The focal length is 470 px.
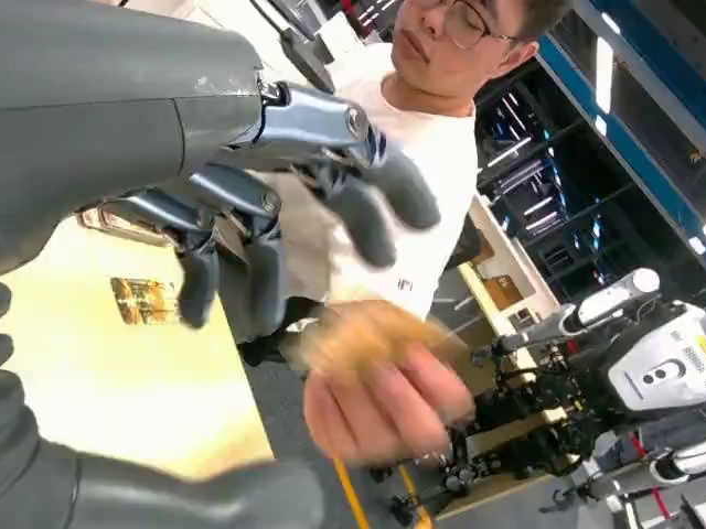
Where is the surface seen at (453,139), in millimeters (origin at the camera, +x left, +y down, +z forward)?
(-150, -188, 717)

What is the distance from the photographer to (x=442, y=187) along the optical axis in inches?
27.99

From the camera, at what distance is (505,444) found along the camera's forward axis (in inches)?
79.02

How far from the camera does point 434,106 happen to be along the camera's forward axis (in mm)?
708

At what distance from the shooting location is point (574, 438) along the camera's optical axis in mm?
1795

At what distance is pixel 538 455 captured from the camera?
73.76 inches

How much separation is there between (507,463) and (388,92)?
1.762 m

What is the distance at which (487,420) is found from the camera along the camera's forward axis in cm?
201.6

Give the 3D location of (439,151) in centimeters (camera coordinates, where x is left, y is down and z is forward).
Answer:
(-12.8, -16.8, 71.0)

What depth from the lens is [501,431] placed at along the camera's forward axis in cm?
205.1

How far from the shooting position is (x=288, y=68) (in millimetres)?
472

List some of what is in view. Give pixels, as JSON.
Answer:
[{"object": "blurred card", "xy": [357, 336]}]

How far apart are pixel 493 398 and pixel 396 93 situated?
1617 mm

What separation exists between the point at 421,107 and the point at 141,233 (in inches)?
17.39
